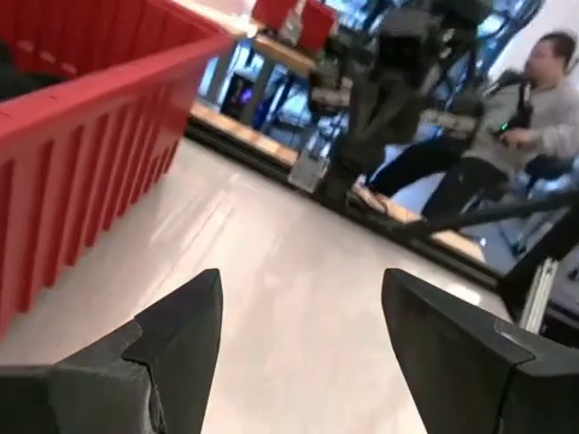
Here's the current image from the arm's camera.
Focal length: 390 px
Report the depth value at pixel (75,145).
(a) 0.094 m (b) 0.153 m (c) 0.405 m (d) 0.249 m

d

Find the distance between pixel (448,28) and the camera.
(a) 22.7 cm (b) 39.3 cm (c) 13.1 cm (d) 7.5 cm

b

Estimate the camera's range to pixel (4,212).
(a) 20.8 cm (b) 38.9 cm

a

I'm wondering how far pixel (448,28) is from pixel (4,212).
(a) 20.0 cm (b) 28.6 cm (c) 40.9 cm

c

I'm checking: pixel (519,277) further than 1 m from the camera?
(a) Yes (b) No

b

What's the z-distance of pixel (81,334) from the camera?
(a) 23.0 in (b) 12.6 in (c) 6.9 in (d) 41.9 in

b

